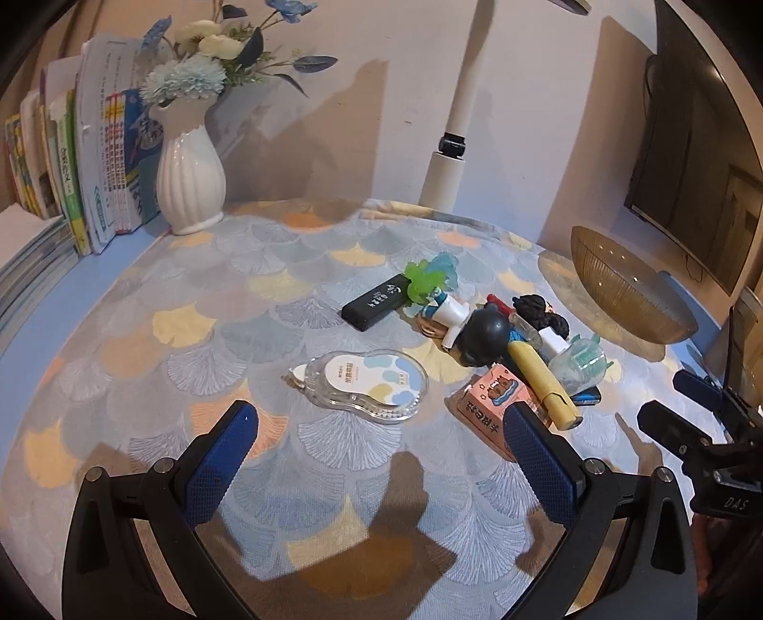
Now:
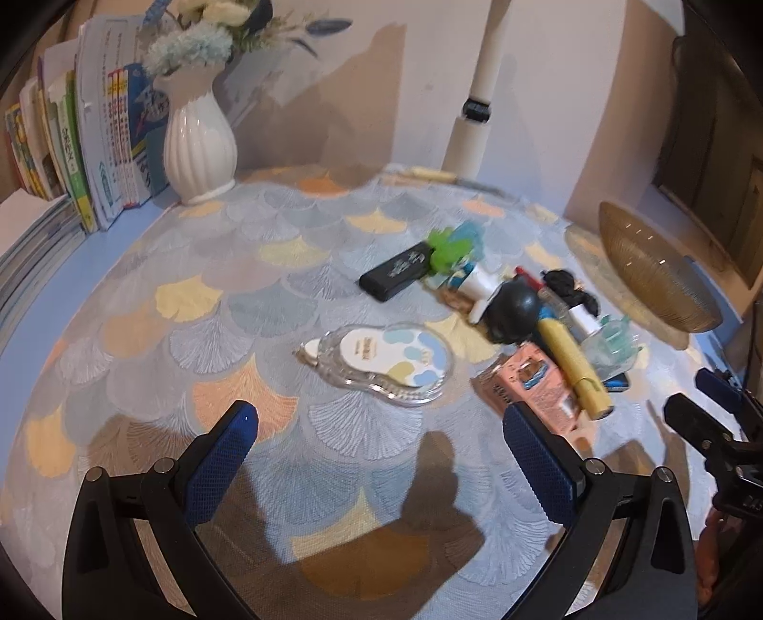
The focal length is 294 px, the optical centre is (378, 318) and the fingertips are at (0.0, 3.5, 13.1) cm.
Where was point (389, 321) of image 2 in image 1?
[369, 348]
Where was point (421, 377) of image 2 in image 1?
[398, 397]
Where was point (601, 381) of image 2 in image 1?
[569, 395]
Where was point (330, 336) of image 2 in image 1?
[316, 362]
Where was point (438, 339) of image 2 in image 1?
[414, 363]
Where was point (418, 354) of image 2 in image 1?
[396, 377]
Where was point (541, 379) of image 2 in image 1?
[511, 396]
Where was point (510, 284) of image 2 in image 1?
[481, 311]
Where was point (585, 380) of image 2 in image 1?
[553, 395]
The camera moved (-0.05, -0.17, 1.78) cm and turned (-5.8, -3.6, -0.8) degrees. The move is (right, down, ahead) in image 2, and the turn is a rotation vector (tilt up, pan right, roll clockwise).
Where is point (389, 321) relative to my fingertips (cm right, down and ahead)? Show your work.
Match in image 1: (369, 348)
Lens distortion: small
Corrected for the turn = (369, 348) rotated by (5.8, 3.6, 0.8) degrees = (387, 318)
Parallax in y = 318 - 321 = -3 px, too small to triangulate
Estimated depth ≈ 18.7 cm
Right of the camera = (x - centre x) * depth / focal length = (389 - 378) * 18.7 / 294 = 0.7 cm
Down from the camera = (y - centre y) * depth / focal length = (321 - 318) * 18.7 / 294 = 0.2 cm
Offset = (right, down, depth) - fingertips = (0.7, 0.2, 18.7) - (0.0, 3.5, 13.1) = (0.7, -3.3, 5.6) cm
Between the fingers? no
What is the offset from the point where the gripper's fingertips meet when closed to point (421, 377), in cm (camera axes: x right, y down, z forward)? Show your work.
Match in image 1: (398, 397)
Lens distortion: small
Corrected for the turn = (398, 397) rotated by (5.8, 3.6, 0.8) degrees = (415, 367)
Parallax in y = 367 - 377 = -10 px
Pixels from centre = 367 - 318 = 49 px
Depth = (focal length * move down - pixels from centre * move ahead) / parallax = (294 * (-0.17) - 49 * 1.78) / (-10) = (-49.98 - 87.22) / (-10) = -137.2 / (-10) = 13.7 cm
Right of the camera = (x - centre x) * depth / focal length = (421 - 378) * 13.7 / 294 = 2.0 cm
Down from the camera = (y - centre y) * depth / focal length = (377 - 318) * 13.7 / 294 = 2.7 cm
Offset = (right, down, depth) - fingertips = (2.0, 2.7, 13.7) - (0.0, 3.5, 13.1) = (2.0, -0.8, 0.6) cm
Between the fingers? maybe
